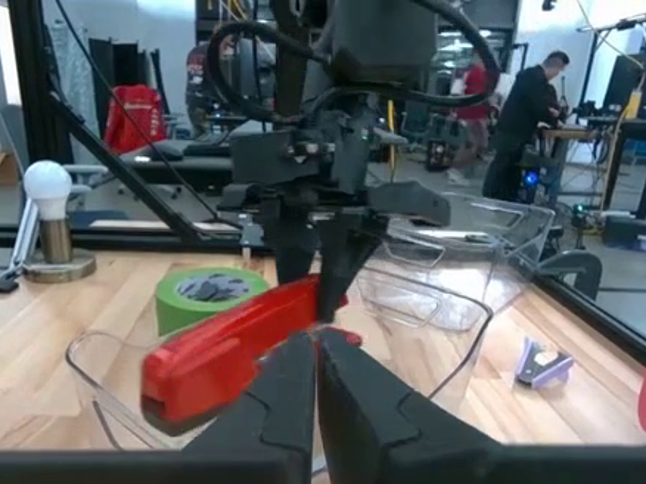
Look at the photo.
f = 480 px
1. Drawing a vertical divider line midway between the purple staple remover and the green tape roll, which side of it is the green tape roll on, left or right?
left
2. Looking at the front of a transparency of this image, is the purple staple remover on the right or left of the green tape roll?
right
